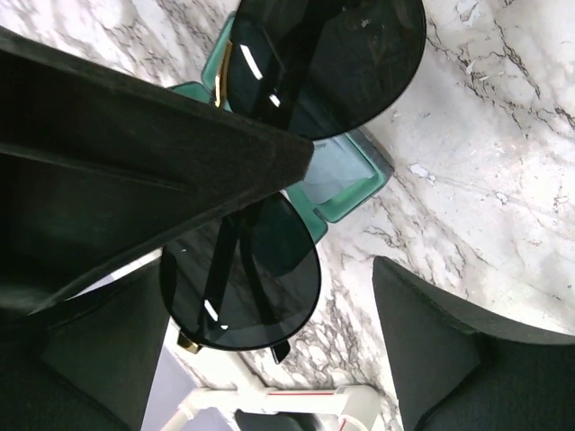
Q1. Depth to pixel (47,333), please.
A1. Roughly 71mm from the viewpoint.

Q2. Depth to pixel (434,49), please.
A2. Roughly 205mm from the viewpoint.

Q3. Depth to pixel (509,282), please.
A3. Roughly 245mm from the viewpoint.

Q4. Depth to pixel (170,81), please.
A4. Roughly 326mm from the viewpoint.

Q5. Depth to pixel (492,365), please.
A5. Roughly 61mm from the viewpoint.

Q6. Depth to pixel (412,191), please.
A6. Roughly 253mm from the viewpoint.

